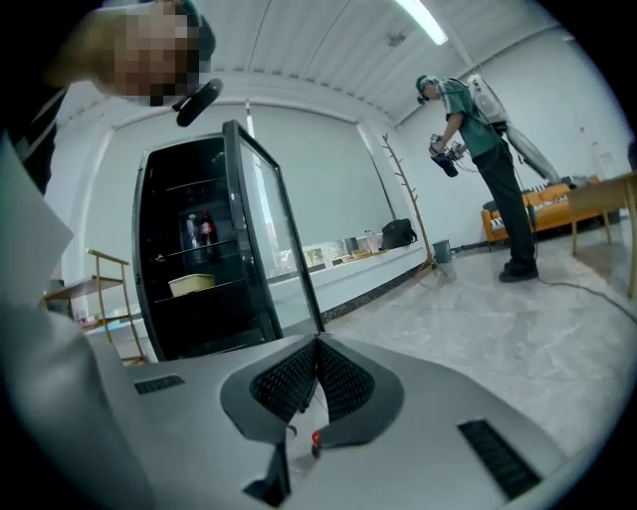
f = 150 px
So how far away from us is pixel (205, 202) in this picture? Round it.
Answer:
62 centimeters
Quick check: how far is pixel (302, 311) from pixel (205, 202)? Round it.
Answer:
71 centimeters
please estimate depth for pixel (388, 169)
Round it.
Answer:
188 centimeters
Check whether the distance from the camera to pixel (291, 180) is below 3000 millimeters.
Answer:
Yep
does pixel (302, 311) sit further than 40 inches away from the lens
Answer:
Nope
